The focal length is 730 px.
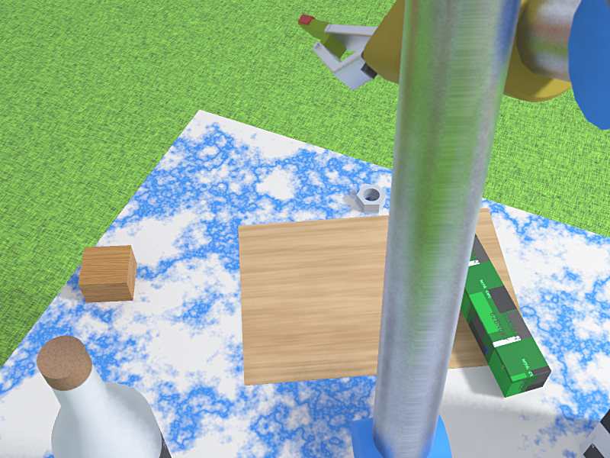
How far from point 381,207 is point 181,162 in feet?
0.894

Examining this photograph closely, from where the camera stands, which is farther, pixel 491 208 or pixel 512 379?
pixel 491 208

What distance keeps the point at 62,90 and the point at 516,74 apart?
210.4 centimetres

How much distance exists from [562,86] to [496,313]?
0.448 m

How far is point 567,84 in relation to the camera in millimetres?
363

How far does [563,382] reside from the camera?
766mm

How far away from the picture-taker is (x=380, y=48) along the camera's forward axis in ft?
1.404

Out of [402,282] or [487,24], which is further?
[402,282]

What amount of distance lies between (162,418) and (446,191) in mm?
517

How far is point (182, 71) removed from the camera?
7.522 feet

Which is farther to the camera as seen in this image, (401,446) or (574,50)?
(401,446)

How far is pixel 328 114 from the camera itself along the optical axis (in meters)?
2.168

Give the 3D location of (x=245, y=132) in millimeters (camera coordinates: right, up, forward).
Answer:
(-82, 132, 997)

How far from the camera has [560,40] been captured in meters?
0.315

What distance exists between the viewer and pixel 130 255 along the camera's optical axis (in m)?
0.829

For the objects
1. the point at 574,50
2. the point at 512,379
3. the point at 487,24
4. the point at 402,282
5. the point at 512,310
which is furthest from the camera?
the point at 512,310

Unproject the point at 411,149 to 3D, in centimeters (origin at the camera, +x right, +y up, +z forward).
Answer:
(4.6, 3.4, 31.1)

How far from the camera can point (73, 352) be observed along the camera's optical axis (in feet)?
1.486

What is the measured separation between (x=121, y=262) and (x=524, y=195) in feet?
4.625

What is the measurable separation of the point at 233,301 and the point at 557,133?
1.565 meters

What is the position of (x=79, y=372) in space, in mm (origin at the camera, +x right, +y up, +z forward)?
(-139, -88, 449)

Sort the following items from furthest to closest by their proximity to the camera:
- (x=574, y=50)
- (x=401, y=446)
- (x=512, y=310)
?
(x=512, y=310)
(x=401, y=446)
(x=574, y=50)

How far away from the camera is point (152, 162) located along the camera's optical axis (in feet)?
6.735
